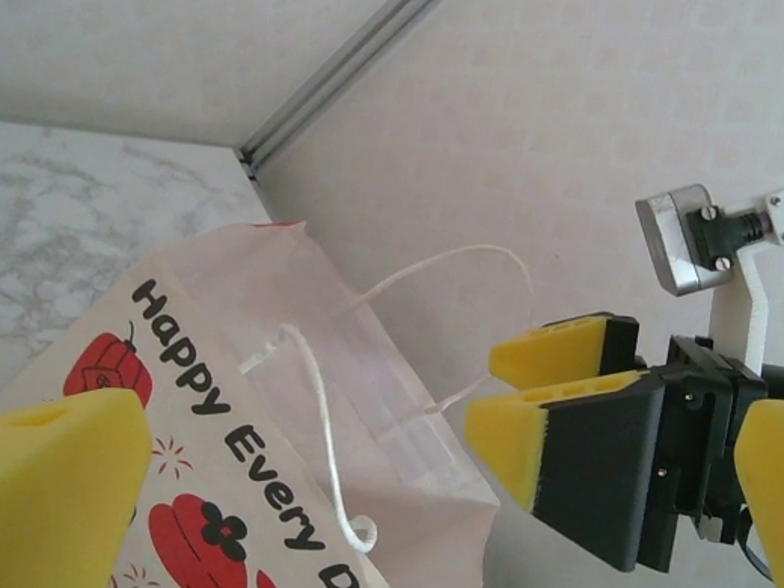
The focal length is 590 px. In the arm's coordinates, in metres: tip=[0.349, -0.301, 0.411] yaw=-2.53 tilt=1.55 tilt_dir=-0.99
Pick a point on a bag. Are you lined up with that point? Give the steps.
Bag: at (214, 441)
Where the gripper would land, going straight down: below the image
Error right in the image ≈ 0.030 m
Error up in the image ≈ 0.105 m
Image right, in the arm's axes = (cos(yaw), sin(yaw)) = (cos(-2.53), sin(-2.53)) = (-0.819, -0.574)
Image up, in the arm's axes = (-sin(yaw), cos(yaw)) = (0.574, -0.819)
Move = error right * image right + error up * image up = 0.030 * (-0.819, -0.574) + 0.105 * (0.574, -0.819) = (0.036, -0.103) m
Target = tip + move = (0.349, -0.301) + (0.036, -0.103) = (0.385, -0.404) m
Length of the move = sqrt(0.036^2 + (-0.103)^2) = 0.109 m
Lined up (within 0.02 m)? 0.109 >= 0.02, so no
